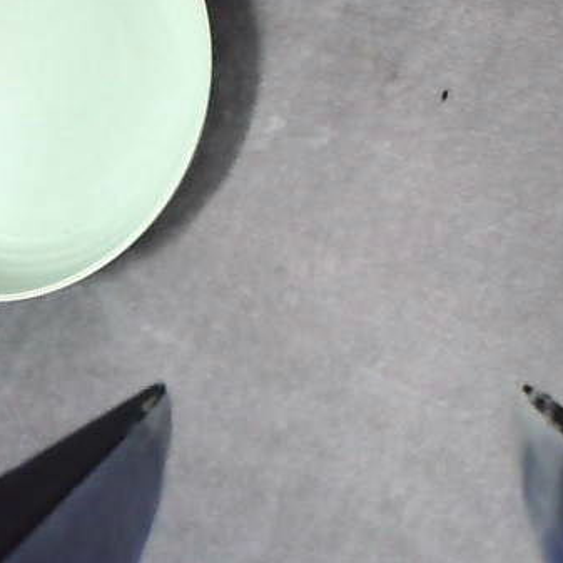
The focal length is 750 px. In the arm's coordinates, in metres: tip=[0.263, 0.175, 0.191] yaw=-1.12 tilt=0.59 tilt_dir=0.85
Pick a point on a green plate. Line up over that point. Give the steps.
Green plate: pixel (19, 92)
Going straight down, the gripper lands at: (458, 393)
Error right in the image: about -0.210 m
Error up in the image: about 0.140 m
Image right, in the arm's axes = (cos(yaw), sin(yaw)) = (cos(-1.12), sin(-1.12)) = (0.436, -0.900)
Image up, in the arm's axes = (-sin(yaw), cos(yaw)) = (0.900, 0.436)
Move = error right * image right + error up * image up = -0.210 * (0.436, -0.900) + 0.140 * (0.900, 0.436) = (0.034, 0.250) m
Goal = tip + move = (0.263, 0.175) + (0.034, 0.250) = (0.297, 0.425) m
Distance to move = sqrt(0.034^2 + 0.250^2) = 0.252 m
Lined up before moving (within 0.02 m)? 0.252 >= 0.02, so no
